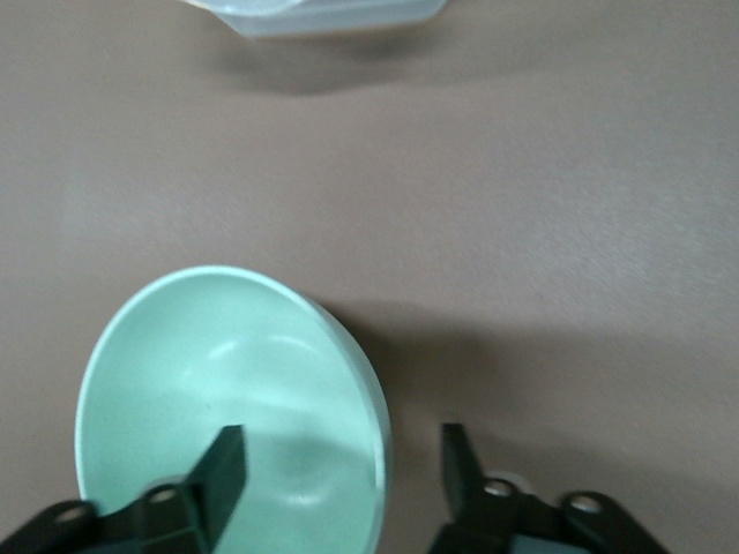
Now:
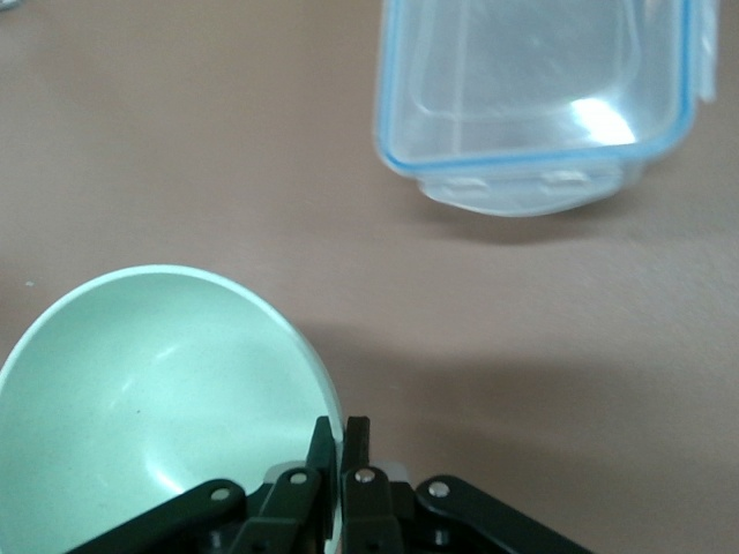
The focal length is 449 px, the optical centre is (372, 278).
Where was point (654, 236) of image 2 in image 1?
[459, 75]
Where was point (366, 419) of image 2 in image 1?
on the gripper
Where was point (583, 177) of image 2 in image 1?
out of view
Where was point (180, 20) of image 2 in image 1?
out of view
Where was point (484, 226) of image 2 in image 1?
[285, 74]
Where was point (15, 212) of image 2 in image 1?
out of view
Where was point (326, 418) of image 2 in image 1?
on the gripper
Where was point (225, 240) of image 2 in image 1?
[24, 105]
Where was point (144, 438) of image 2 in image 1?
out of view
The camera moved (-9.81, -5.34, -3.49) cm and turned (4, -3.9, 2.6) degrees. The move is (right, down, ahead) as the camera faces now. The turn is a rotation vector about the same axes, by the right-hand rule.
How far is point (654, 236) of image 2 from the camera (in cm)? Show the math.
Match in image 1: (459, 75)
Lens distortion: small
Corrected for the turn = (459, 75) rotated by (-4, 3.9, -2.6) degrees = (480, 105)
Disparity in x = 480 − 654 = -174 px
Pixels from centre = 480 − 372 = 108 px
Depth = (focal length × move right − pixels from centre × move ahead) / disparity = (449 × (-9.81) − 108 × (-3.49)) / (-174) = (-4404.69 − (-376.92)) / (-174) = -4027.77 / (-174) = 23.1 cm
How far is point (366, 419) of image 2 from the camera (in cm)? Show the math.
Match in image 1: it moves with the camera, so can't triangulate
Depth by eye ≈ 15.6 cm
